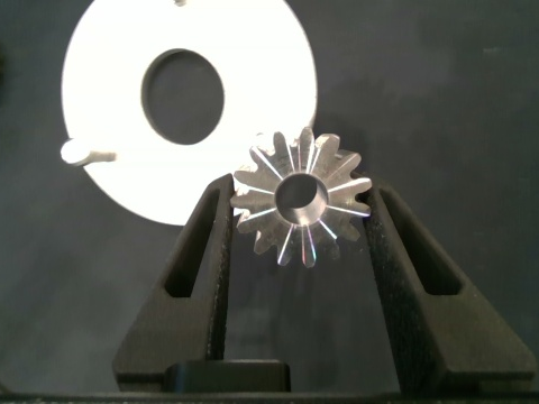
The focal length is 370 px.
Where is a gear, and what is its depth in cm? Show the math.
Location: (305, 168)
Edges: (299, 251), (304, 130)
Size in pixels = sqrt((304 - 299)**2 + (251 - 130)**2) = 121 px
Real size ~ 3.8 cm
Distance = focal length * real size / size in pixels = 370 * 3.8 / 121 = 11.6 cm
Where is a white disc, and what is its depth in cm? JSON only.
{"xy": [243, 33], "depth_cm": 18.4}
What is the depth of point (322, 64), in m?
0.19
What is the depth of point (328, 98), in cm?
18.9
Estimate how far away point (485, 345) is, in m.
0.07
